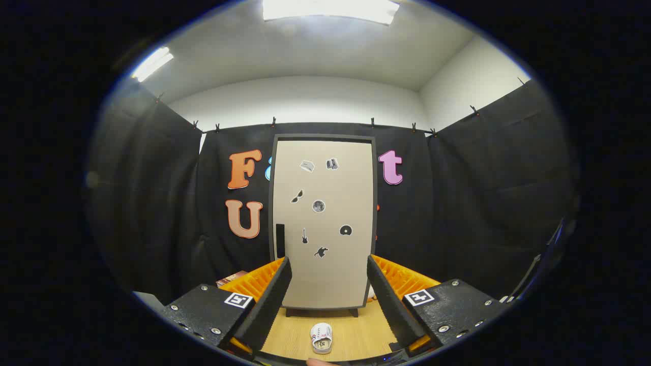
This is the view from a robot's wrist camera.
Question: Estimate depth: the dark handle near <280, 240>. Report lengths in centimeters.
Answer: ~49.5 centimeters

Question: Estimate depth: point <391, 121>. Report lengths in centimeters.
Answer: ~164.8 centimeters

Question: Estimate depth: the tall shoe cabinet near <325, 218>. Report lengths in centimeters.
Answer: ~52.3 centimeters

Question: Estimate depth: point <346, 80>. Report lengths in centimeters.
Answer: ~171.7 centimeters

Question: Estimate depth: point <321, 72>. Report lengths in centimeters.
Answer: ~166.9 centimeters

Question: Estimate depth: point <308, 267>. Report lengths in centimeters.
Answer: ~50.3 centimeters

